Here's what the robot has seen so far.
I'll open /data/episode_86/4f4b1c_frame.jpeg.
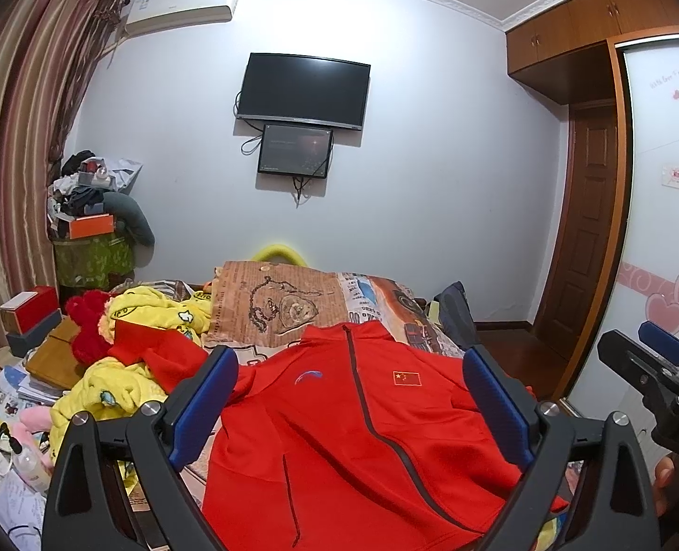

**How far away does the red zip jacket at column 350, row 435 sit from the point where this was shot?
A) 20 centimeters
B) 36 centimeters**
B)

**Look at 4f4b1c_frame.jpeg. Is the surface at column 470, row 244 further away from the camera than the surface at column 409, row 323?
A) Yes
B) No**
A)

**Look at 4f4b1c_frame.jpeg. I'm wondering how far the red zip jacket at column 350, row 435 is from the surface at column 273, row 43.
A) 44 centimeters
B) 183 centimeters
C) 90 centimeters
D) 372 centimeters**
B)

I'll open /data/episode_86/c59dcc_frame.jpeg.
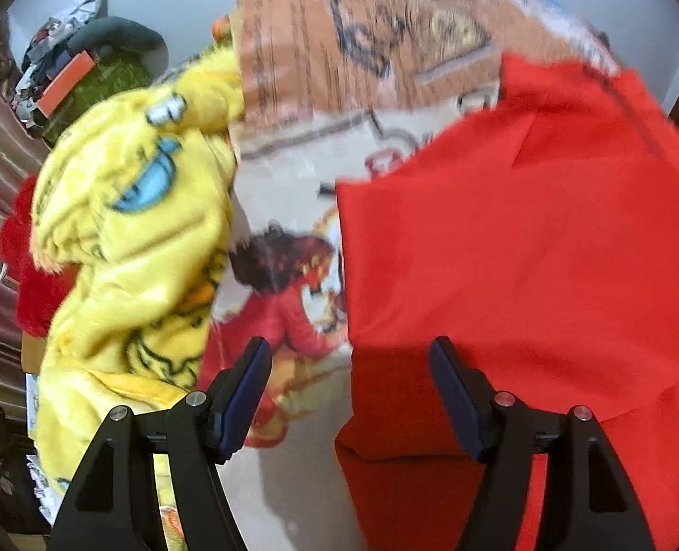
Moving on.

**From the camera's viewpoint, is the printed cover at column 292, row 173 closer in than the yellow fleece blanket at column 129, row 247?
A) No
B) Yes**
A)

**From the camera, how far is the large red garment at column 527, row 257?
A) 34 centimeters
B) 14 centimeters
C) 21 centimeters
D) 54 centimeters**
B)

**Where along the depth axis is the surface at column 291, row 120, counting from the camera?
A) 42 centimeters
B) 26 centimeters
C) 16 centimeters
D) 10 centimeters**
B)

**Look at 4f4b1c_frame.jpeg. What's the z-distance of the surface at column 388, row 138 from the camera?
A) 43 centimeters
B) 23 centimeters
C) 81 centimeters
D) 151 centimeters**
D)

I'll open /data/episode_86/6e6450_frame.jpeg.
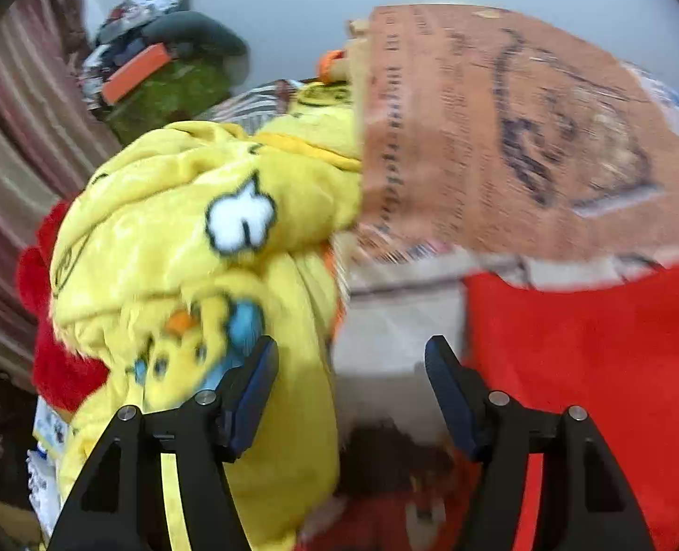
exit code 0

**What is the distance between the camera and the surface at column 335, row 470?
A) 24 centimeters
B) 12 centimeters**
B)

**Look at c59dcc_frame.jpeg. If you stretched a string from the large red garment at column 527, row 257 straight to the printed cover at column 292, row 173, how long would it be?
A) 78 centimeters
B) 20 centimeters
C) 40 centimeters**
B)

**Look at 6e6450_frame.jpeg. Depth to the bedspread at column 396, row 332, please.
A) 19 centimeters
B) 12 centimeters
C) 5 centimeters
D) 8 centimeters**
A)

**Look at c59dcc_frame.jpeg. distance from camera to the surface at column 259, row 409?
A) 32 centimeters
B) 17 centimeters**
B)

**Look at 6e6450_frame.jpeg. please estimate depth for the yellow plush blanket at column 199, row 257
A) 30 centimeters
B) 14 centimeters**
B)

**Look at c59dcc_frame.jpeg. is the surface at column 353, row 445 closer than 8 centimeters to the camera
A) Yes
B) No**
B)

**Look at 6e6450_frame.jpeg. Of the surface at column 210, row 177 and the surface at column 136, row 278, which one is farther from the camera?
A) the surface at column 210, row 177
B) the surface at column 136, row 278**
A)

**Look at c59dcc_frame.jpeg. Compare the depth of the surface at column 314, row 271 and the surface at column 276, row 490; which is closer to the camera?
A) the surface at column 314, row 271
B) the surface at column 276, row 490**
B)

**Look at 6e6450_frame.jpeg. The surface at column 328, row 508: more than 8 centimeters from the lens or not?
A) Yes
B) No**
A)

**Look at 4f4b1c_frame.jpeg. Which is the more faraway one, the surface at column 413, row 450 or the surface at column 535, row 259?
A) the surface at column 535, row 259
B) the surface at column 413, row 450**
A)

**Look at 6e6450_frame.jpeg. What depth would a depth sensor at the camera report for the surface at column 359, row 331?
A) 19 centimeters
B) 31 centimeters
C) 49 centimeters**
A)

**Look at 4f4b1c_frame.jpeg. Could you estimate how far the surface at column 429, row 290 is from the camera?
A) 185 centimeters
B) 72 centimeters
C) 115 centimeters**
A)

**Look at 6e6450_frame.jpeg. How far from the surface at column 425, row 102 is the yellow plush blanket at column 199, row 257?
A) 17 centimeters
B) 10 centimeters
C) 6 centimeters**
A)

